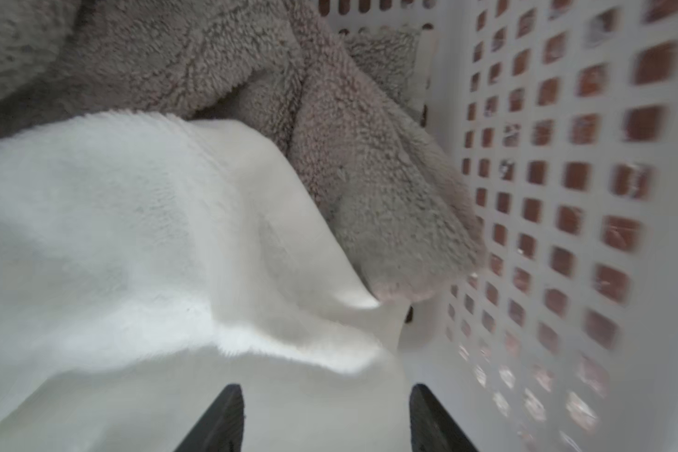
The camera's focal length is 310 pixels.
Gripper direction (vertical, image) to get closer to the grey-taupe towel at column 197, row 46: up.
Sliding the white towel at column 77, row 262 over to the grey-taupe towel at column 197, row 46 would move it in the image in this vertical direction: up.
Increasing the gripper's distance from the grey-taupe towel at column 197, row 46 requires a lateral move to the right.
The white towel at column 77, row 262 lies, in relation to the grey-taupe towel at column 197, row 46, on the left side of it in the image.
